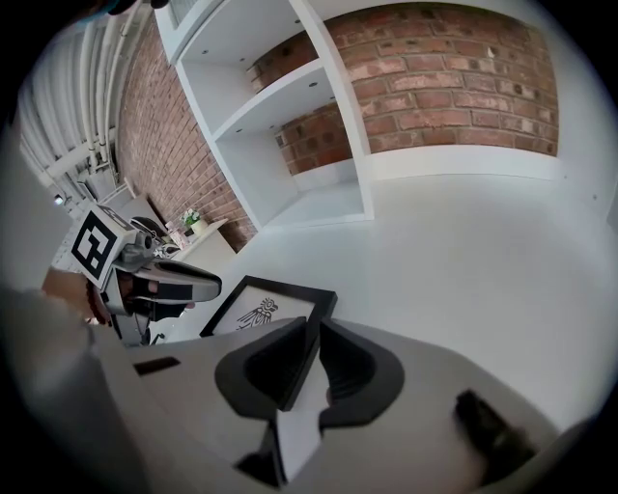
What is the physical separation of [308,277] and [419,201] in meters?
0.254

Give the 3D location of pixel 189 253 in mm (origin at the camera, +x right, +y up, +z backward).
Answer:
(-672, -36, -663)

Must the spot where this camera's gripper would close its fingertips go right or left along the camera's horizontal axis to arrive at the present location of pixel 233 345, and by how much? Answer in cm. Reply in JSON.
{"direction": "left", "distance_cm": 3.1}

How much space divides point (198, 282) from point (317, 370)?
16.0 centimetres

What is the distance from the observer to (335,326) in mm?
92

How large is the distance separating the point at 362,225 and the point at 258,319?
21.0 cm

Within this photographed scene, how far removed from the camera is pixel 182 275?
141mm

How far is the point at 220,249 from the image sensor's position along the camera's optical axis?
2.758 ft

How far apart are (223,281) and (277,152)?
409 mm

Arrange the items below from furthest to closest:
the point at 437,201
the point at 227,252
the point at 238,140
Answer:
the point at 227,252, the point at 238,140, the point at 437,201

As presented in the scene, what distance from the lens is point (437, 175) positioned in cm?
30.6

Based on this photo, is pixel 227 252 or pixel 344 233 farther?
pixel 227 252

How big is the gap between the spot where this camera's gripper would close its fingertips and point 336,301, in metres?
0.051

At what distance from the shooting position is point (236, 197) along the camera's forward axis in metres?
0.758

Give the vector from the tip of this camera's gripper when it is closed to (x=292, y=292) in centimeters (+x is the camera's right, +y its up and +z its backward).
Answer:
(-1.6, -0.1, -5.9)

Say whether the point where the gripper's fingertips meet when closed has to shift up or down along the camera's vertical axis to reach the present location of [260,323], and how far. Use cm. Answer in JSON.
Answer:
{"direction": "down", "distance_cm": 3.2}

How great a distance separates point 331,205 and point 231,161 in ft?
0.824

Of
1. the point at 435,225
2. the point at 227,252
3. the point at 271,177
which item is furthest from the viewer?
the point at 227,252

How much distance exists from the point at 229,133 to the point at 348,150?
1.204ft

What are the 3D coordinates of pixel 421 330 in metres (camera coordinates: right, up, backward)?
(0.091, -0.070, -0.095)

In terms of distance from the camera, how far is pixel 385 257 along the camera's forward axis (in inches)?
6.70

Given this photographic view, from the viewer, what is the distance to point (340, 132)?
403 millimetres

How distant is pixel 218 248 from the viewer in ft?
2.712

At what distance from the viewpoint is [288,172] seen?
1.523 ft

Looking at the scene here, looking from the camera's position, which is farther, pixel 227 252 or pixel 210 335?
pixel 227 252

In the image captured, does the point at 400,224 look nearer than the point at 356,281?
No

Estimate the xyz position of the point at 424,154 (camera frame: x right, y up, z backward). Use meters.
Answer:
(0.300, 0.246, -0.293)
